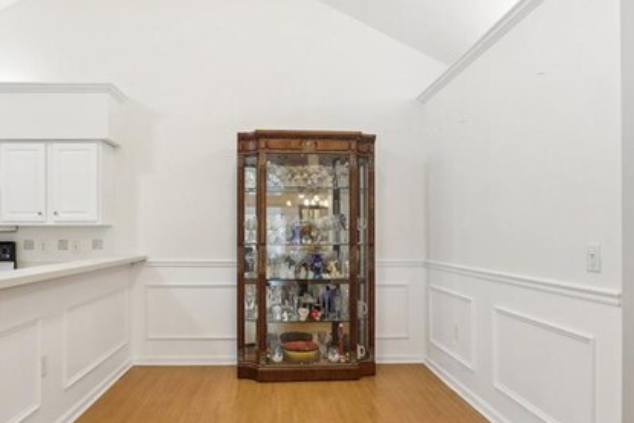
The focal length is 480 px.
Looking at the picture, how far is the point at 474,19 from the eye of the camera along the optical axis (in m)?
3.60

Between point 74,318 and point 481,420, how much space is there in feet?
8.98

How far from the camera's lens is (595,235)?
225 centimetres

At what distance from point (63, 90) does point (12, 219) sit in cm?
117

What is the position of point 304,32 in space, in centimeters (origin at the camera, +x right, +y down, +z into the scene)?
(-13, -167, 452)

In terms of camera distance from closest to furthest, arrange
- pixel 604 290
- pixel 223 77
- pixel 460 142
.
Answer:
pixel 604 290
pixel 460 142
pixel 223 77

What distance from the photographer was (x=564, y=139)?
2.49m

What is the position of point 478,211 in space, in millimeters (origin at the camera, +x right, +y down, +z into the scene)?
(1110, 7, 3412)

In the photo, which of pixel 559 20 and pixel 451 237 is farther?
pixel 451 237

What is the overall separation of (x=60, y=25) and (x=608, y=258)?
15.2ft

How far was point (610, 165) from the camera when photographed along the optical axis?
85.8 inches

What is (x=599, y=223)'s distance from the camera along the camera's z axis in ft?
7.30

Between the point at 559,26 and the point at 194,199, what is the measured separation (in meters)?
3.07

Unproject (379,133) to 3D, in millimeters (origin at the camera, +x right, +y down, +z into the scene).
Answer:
(569, -723, 4552)

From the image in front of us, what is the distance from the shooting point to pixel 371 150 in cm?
415

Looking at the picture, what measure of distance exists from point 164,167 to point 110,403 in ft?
6.86

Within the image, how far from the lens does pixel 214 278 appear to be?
14.1 feet

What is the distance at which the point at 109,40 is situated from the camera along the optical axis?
434 centimetres

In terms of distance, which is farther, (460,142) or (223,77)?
(223,77)

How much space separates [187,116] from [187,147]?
0.94 feet

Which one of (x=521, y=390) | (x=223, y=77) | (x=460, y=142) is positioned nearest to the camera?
(x=521, y=390)

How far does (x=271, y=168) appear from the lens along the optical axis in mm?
4028

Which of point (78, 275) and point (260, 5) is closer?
point (78, 275)
